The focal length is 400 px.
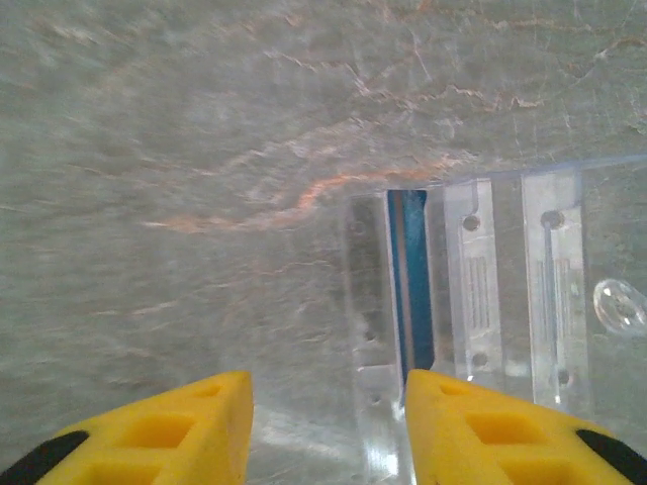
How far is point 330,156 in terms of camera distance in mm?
220

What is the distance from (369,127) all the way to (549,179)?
100 millimetres

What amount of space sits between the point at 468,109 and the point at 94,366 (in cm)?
26.9

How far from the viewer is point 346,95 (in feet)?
0.71

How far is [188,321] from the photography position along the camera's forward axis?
0.776 feet

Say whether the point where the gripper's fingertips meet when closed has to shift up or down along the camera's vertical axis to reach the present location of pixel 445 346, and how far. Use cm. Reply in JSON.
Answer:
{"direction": "down", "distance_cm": 2.5}

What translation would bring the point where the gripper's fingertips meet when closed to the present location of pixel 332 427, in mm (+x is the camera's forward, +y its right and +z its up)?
(140, 2, -77)

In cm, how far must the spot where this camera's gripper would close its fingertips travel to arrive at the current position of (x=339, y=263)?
13.3

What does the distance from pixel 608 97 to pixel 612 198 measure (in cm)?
5.3

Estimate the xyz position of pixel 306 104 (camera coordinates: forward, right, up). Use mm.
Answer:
(219, -12, 75)

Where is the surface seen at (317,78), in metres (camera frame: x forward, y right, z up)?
(0.218, -0.005, 0.089)

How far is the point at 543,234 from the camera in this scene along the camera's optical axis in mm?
212

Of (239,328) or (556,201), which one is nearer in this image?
(556,201)

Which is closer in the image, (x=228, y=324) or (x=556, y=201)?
(x=556, y=201)

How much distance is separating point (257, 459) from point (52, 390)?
138 mm

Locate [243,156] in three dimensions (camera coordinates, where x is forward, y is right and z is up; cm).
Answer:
(22.5, -4.8, 4.7)

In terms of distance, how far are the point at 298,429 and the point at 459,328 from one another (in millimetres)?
112

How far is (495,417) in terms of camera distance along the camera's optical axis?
0.07 meters

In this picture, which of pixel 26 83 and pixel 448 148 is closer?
pixel 448 148

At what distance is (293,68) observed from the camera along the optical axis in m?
0.22

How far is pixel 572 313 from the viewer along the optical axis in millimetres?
214

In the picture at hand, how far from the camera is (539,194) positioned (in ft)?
0.69

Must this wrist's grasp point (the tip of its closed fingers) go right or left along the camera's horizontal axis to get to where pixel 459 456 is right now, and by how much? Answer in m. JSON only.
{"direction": "right", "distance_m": 0.020}

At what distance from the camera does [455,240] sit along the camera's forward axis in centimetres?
21.7

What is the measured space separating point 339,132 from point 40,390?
247mm
